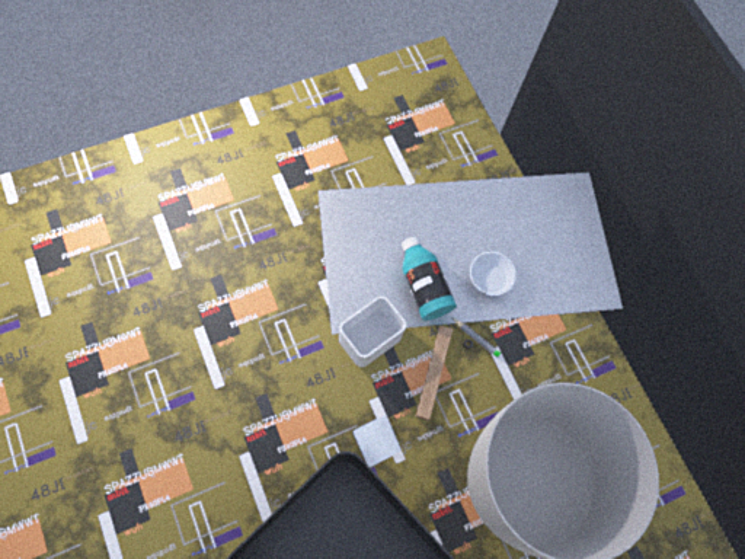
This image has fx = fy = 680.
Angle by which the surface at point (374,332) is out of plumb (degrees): 90
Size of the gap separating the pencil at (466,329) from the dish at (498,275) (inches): 2
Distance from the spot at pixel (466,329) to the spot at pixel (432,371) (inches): 4
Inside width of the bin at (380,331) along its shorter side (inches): 2
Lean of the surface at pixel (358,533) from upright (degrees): 90
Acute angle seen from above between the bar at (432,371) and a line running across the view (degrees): 74
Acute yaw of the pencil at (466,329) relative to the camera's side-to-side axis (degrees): 40
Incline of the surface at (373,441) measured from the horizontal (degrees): 24
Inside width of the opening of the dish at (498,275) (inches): 3
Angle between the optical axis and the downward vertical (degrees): 21
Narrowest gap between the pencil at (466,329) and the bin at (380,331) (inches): 3
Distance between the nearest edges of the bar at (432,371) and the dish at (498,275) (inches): 3
